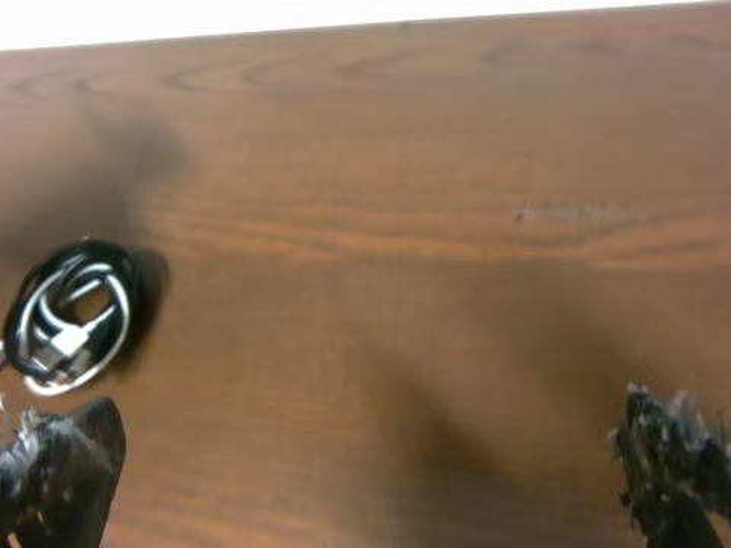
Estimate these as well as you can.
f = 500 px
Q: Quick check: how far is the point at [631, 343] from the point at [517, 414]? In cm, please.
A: 7.1
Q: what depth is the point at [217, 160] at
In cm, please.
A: 39.9
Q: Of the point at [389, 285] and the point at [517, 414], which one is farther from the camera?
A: point at [389, 285]
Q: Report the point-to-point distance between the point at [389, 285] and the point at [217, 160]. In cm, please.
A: 19.7
